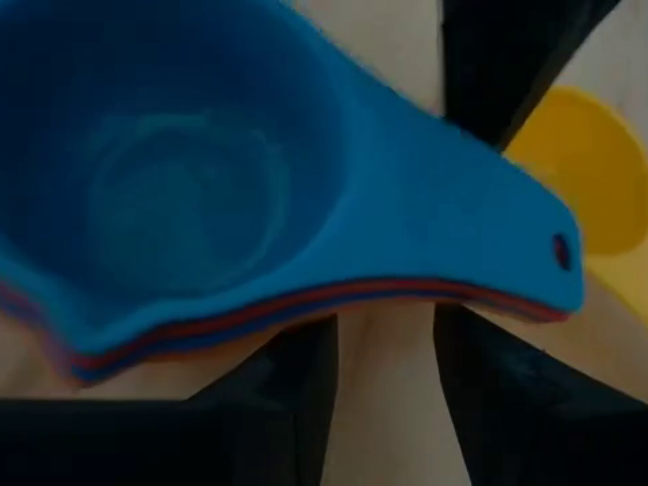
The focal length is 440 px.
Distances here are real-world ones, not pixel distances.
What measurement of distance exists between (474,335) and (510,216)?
0.030 m

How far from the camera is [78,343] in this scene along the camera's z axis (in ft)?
0.210

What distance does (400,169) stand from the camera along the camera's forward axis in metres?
0.084

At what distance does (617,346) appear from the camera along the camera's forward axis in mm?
159

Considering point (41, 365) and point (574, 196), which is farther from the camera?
point (574, 196)

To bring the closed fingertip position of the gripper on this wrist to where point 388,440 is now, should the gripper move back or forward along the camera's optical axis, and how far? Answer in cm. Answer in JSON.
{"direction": "forward", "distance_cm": 2.2}

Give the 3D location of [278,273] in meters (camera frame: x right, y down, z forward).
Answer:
(-0.007, 0.005, 0.074)

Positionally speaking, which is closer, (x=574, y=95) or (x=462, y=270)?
(x=462, y=270)

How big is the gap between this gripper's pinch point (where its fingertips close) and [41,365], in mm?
92

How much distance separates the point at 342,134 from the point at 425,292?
0.115 feet

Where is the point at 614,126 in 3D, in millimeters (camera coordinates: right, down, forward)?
(106, -43, 151)

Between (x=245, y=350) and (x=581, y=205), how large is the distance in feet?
0.437

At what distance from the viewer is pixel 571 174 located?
16.6 centimetres

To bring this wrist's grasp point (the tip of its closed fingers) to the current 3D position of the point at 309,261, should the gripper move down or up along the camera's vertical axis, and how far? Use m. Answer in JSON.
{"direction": "up", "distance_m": 0.017}

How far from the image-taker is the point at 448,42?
0.094 metres

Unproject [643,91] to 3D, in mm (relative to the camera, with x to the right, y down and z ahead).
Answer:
(163, -78, 211)

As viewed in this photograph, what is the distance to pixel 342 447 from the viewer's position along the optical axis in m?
0.127

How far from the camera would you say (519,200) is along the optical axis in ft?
0.319

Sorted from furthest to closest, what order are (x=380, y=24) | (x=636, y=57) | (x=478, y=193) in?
(x=636, y=57), (x=380, y=24), (x=478, y=193)

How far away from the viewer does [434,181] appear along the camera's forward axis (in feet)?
0.285

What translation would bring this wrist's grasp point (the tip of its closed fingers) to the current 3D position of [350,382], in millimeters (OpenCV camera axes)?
(-10, 23, 25)

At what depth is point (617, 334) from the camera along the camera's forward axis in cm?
16.1

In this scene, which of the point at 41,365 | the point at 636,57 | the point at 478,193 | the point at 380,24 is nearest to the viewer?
the point at 478,193

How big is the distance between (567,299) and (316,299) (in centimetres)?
6.3

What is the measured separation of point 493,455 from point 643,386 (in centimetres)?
12.7

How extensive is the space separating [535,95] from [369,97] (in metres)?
0.040

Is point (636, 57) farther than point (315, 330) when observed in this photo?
Yes
